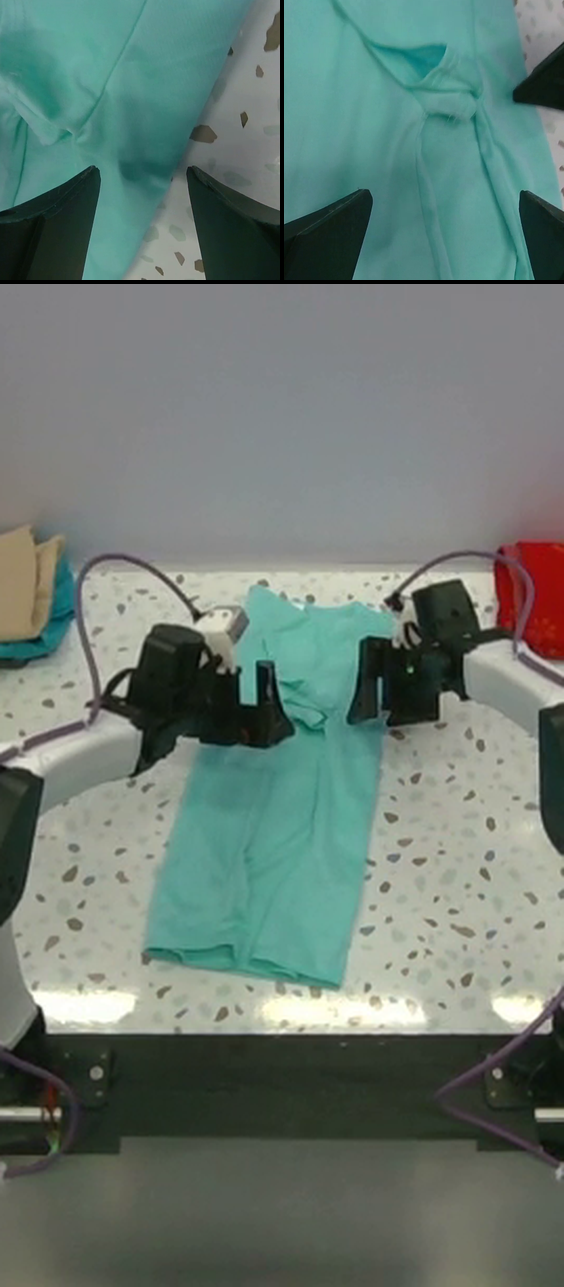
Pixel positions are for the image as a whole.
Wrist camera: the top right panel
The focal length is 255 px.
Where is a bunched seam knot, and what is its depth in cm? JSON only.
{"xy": [453, 103], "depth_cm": 23.2}
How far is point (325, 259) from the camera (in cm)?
9.6
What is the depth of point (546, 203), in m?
0.120
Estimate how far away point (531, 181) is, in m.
0.272
